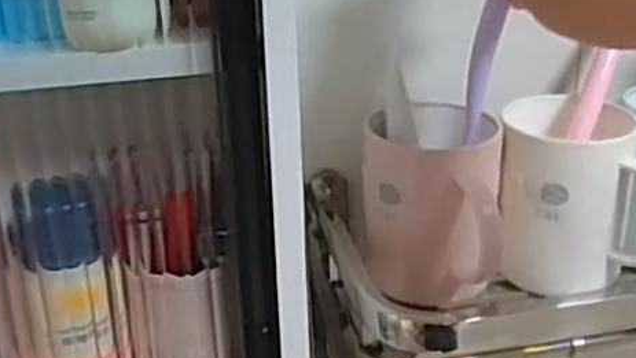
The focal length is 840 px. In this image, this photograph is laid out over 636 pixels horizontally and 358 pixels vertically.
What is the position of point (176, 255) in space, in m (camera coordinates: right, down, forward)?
(-0.071, 0.038, 0.418)

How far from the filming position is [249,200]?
0.407 m

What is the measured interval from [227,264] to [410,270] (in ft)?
0.368

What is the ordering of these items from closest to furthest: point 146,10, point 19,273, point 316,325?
point 146,10, point 19,273, point 316,325

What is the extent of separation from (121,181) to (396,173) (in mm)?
157

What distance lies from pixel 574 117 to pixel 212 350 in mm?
258

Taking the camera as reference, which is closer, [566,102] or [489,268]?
[489,268]

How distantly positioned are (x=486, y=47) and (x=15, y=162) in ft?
0.886

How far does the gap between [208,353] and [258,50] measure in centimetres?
16.4

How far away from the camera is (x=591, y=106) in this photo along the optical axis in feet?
1.662

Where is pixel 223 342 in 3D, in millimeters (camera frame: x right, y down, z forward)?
(-49, 85, 437)

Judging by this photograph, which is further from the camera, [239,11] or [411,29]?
[411,29]

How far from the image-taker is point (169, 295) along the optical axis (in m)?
0.421

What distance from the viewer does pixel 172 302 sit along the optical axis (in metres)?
0.423

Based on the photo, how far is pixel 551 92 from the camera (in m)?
0.539

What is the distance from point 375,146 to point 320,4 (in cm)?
9.1

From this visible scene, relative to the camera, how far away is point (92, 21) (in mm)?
363

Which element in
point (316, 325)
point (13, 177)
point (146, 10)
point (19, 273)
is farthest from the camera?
point (316, 325)

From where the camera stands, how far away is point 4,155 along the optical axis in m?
0.472

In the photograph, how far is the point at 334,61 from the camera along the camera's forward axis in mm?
500

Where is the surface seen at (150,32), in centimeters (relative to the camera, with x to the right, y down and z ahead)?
(-7.4, -6.5, 37.1)

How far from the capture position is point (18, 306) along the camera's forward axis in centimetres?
41.5

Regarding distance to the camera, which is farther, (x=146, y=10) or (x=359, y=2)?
(x=359, y=2)
